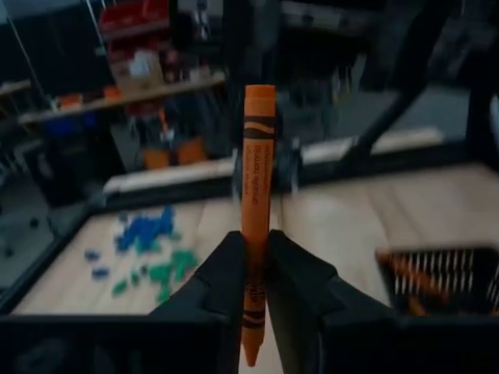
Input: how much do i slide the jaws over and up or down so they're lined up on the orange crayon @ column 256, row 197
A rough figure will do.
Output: left 0 centimeters, then up 2 centimeters
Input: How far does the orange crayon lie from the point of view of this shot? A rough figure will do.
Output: around 10 centimeters
